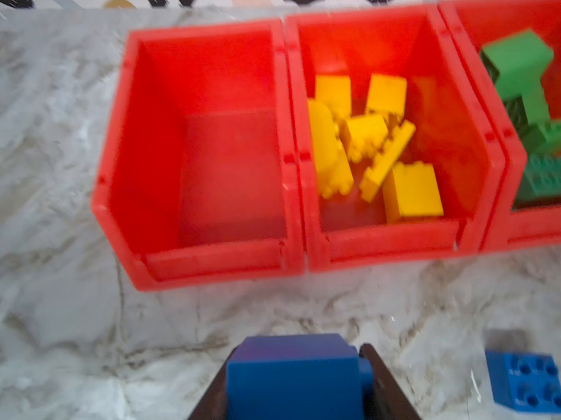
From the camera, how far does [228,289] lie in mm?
203

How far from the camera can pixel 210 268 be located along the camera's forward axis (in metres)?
0.176

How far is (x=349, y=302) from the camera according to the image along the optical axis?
18.8 centimetres

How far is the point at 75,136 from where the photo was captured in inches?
11.03

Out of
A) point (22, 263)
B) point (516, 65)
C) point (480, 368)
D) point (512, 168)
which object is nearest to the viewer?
point (512, 168)

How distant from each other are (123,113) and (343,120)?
6.48 inches

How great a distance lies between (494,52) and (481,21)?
26mm

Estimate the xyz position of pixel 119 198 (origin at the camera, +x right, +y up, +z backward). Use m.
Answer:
(-0.098, 0.006, -0.163)

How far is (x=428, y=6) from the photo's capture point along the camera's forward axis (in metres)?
0.191

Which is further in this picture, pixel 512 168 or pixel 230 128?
pixel 230 128

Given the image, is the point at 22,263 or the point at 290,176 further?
the point at 22,263

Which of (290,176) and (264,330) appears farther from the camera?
(264,330)

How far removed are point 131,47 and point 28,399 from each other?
0.253 meters

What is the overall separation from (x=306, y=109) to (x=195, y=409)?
15.1cm

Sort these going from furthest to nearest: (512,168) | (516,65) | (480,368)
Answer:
(516,65) → (480,368) → (512,168)

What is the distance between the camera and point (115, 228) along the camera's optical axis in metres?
0.158

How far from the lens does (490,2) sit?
7.35 inches

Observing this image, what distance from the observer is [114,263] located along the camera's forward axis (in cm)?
22.2

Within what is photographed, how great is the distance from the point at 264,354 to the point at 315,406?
0.73 inches

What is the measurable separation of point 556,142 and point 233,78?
0.894 feet

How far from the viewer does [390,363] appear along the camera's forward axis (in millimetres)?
170

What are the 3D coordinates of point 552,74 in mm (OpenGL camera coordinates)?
(238, 111, -202)

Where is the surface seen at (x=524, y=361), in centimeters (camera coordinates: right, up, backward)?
(15.8, -9.2, -14.3)
